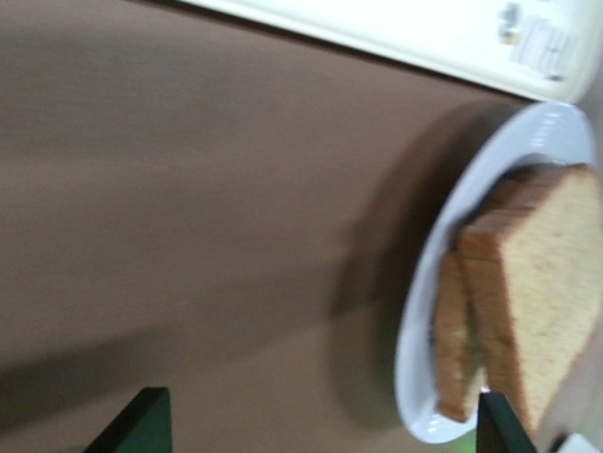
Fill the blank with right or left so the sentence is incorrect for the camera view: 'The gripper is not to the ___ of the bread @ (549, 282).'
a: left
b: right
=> a
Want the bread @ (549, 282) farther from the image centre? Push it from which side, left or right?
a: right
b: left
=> b
